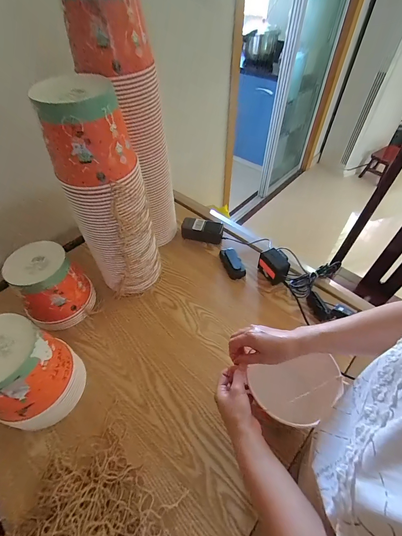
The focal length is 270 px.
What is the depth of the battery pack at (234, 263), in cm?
79.5
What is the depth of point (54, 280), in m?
0.572
